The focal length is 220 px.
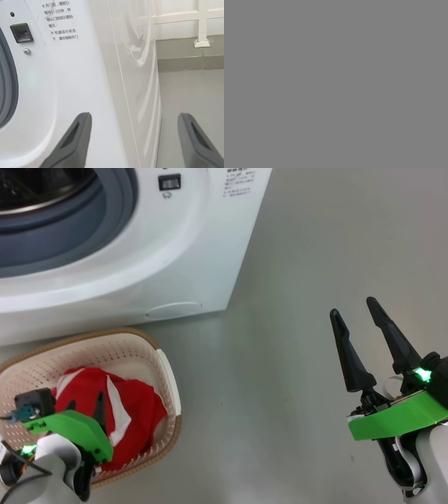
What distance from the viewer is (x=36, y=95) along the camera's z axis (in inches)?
11.76

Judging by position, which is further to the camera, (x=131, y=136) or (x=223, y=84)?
(x=223, y=84)

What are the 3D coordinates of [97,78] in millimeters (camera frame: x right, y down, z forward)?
(-16, -6, 235)

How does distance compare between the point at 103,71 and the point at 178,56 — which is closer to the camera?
the point at 103,71

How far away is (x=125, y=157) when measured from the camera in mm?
295

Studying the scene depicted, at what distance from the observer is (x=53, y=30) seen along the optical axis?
217 mm

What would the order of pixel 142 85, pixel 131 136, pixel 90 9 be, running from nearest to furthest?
1. pixel 90 9
2. pixel 131 136
3. pixel 142 85

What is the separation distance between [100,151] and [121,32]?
0.16 meters

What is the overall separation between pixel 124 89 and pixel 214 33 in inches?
36.78

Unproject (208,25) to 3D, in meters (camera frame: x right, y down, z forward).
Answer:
(0.466, -0.286, 1.015)

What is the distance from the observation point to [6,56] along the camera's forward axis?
277 mm

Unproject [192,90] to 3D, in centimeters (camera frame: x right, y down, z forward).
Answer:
(31.6, 2.5, 83.9)

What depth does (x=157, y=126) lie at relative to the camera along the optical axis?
604 millimetres

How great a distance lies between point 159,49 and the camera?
99.4 centimetres

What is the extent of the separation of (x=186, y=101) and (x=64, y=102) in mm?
620

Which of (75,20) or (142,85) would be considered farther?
(142,85)

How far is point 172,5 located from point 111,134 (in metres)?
0.83

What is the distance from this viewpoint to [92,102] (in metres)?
0.25

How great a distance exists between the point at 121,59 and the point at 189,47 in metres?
0.77

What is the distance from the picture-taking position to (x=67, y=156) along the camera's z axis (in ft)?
0.25

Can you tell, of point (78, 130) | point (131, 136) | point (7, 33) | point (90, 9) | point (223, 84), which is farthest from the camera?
point (223, 84)

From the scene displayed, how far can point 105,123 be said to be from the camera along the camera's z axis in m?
0.27

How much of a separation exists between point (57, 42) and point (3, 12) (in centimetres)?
7.6
